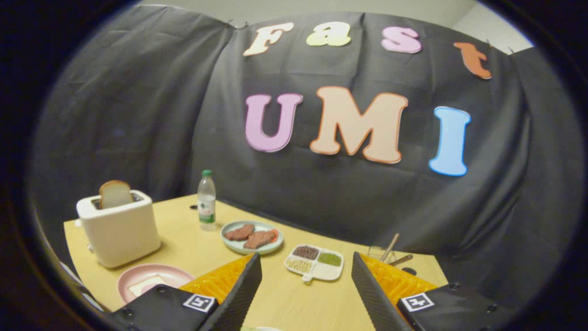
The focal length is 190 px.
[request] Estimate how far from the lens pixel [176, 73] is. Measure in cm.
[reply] 83.5 cm
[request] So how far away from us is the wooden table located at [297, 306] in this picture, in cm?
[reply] 30.5 cm
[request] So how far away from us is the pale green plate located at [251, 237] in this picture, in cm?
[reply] 57.2 cm
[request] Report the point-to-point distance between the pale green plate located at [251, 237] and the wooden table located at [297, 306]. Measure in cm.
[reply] 31.3 cm
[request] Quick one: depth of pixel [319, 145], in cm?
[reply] 73.0 cm
